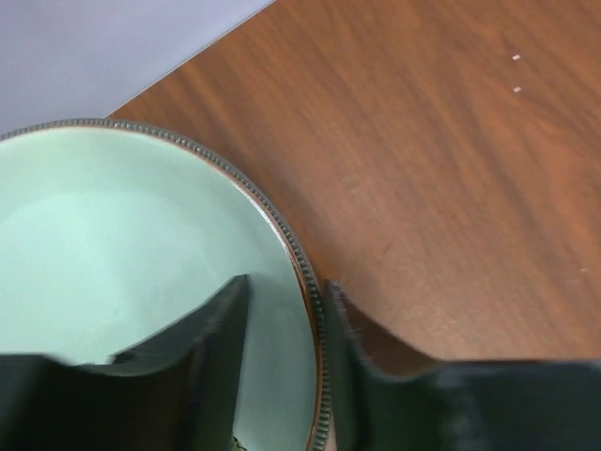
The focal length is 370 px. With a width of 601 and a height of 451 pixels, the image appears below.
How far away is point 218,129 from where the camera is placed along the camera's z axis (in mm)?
199

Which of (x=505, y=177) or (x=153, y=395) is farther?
(x=505, y=177)

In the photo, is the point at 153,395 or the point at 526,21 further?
the point at 526,21

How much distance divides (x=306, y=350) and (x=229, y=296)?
4.8 cm

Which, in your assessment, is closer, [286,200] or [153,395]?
[153,395]

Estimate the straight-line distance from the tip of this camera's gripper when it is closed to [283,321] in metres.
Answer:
0.02

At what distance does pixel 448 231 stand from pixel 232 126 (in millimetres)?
127

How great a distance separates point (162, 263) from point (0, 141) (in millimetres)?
91

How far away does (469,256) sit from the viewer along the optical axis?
0.606ft

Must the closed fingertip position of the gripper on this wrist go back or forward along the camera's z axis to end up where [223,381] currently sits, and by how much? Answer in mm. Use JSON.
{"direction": "back", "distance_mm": 47}

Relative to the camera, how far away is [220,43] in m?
0.20

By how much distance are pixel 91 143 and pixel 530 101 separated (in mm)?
216

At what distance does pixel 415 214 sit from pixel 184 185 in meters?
0.11

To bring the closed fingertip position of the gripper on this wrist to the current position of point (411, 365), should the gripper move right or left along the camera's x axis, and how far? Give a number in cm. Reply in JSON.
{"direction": "right", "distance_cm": 2.8}

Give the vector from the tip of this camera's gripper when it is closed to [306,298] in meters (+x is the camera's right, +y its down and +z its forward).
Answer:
(0.008, 0.004, 0.003)

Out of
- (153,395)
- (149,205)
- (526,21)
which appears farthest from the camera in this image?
(526,21)

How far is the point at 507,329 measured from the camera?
181 mm

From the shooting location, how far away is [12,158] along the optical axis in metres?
0.17

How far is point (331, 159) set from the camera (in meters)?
0.19

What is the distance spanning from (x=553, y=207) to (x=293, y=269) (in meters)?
0.14

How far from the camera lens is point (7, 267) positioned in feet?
0.55

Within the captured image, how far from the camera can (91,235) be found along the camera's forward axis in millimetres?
172

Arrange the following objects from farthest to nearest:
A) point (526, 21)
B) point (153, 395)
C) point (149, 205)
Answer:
point (526, 21)
point (149, 205)
point (153, 395)

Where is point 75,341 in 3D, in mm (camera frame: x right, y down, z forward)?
(-107, 52, 168)

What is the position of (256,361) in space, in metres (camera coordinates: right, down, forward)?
(-0.021, 0.057, 0.156)

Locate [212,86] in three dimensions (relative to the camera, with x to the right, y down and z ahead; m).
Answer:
(-0.052, -0.078, 0.201)

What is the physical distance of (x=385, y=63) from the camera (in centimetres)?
19.4
